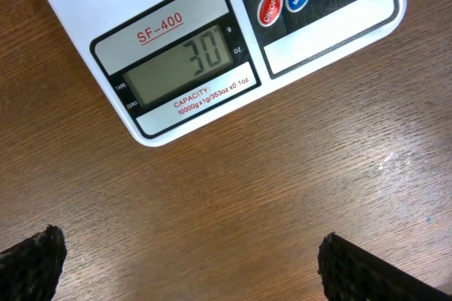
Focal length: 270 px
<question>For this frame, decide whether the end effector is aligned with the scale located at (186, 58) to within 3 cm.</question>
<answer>No</answer>
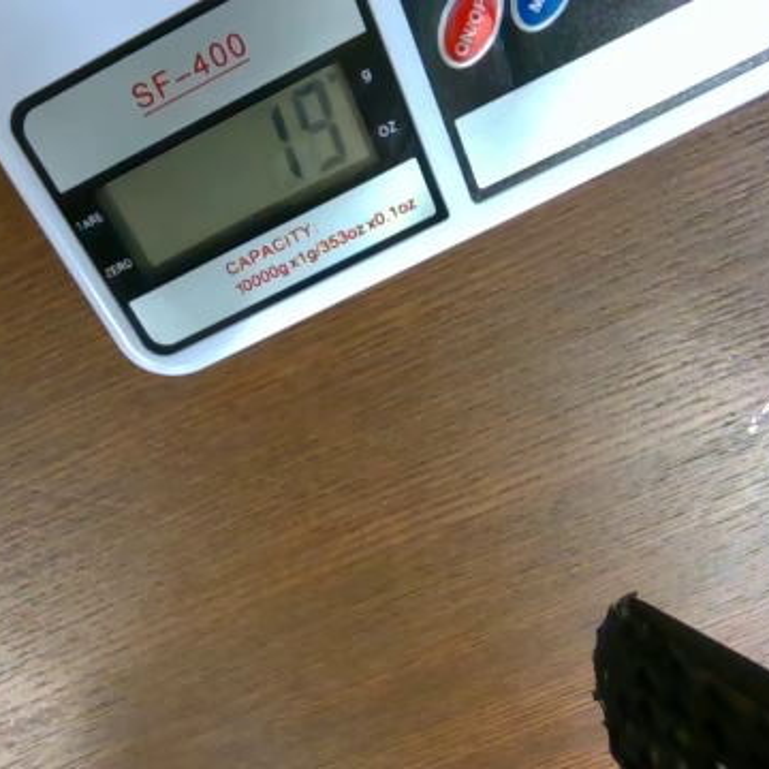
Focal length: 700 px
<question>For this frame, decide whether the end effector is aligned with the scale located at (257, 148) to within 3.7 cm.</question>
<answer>No</answer>
